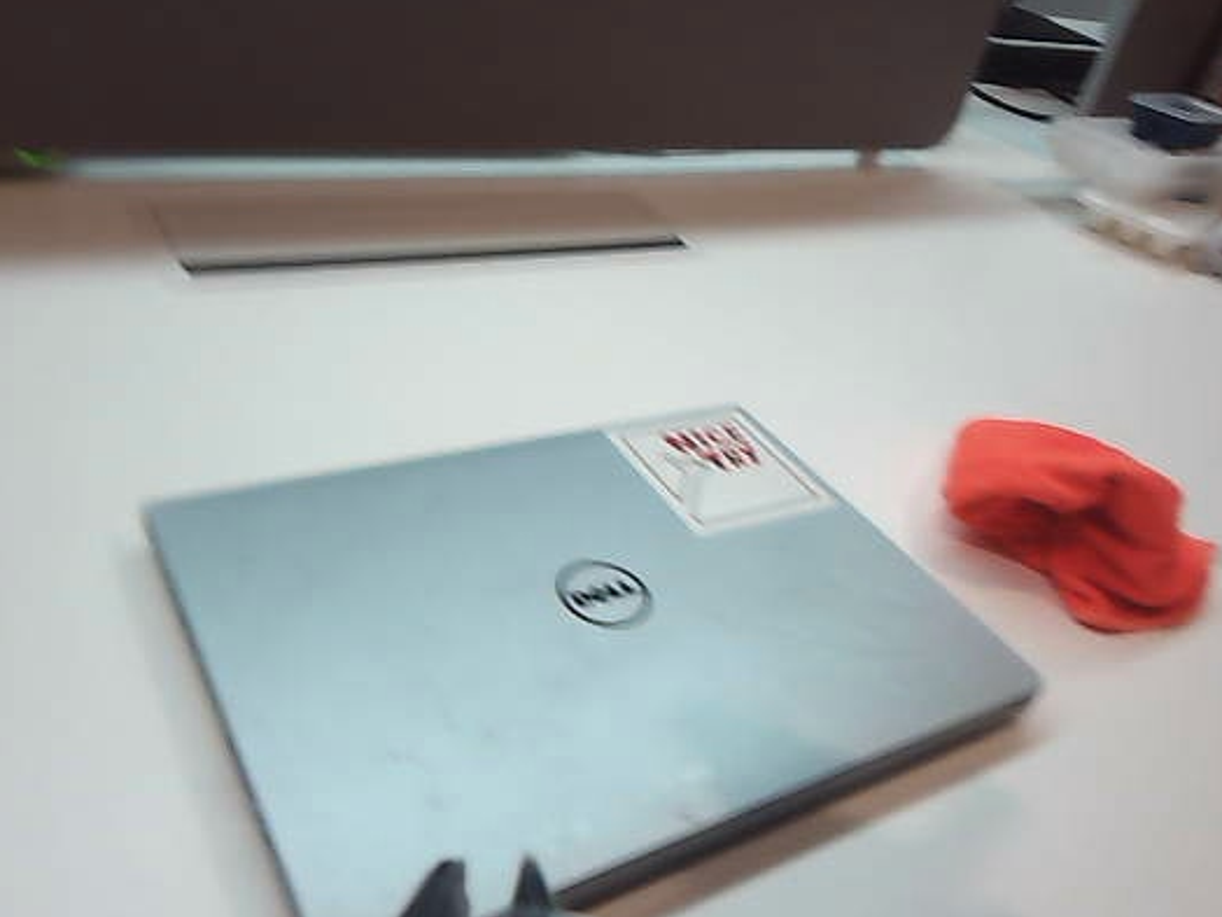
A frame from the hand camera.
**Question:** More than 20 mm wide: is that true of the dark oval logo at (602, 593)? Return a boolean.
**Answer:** true

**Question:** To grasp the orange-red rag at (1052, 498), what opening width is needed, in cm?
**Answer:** approx. 7 cm

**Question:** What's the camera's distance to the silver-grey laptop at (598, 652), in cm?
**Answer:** approx. 43 cm

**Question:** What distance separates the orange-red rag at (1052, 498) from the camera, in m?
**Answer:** approx. 0.53 m

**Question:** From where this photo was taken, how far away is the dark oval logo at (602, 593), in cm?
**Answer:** approx. 46 cm

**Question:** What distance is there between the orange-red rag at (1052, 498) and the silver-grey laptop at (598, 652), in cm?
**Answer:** approx. 25 cm

